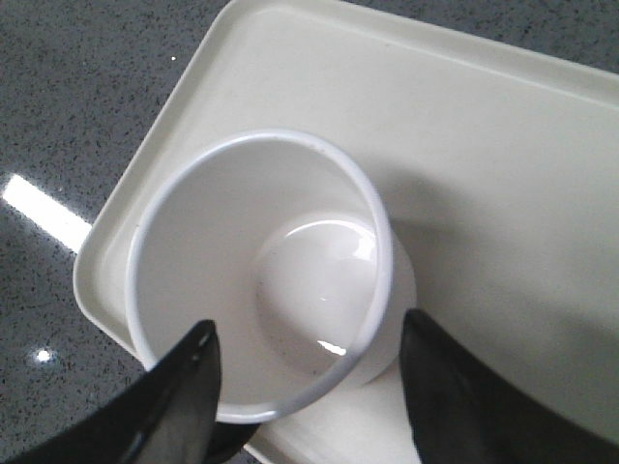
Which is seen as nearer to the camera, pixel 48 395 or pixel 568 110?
pixel 568 110

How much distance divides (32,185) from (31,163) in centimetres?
1.7

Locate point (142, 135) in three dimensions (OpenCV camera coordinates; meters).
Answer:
(-0.105, -0.055, 0.307)

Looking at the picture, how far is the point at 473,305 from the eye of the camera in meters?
0.210

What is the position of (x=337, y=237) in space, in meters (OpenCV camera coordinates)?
(0.015, 0.008, 0.240)

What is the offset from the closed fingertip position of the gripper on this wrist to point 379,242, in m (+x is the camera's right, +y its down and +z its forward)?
(0.019, -0.026, 0.024)

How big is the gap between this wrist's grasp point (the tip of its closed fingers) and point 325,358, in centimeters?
11.1

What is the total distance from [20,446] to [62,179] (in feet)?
0.537

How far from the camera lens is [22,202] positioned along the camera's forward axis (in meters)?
0.327

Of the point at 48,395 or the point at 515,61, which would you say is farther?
the point at 48,395

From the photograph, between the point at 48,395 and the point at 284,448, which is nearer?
the point at 284,448

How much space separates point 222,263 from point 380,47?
0.144 m

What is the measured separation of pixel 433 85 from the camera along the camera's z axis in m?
0.244

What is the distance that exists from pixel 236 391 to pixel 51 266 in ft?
0.662

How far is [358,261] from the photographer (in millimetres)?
231

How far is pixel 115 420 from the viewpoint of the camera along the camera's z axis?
7.3cm

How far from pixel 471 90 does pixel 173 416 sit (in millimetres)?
211

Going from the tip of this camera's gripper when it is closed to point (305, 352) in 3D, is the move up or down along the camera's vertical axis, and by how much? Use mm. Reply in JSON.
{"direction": "down", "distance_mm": 31}

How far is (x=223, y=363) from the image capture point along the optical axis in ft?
0.599

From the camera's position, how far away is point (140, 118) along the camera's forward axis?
1.021 ft

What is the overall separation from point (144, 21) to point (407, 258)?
0.818 feet

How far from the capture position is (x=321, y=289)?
9.18 inches

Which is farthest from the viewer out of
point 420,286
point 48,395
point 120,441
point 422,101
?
point 48,395

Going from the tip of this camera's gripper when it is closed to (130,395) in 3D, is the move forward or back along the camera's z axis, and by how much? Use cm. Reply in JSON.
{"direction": "back", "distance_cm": 3.6}

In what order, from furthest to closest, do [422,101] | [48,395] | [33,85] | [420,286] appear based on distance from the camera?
[33,85], [48,395], [422,101], [420,286]

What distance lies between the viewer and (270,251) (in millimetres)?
251

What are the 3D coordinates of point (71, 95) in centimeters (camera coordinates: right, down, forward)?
(-16.6, -8.9, 33.9)
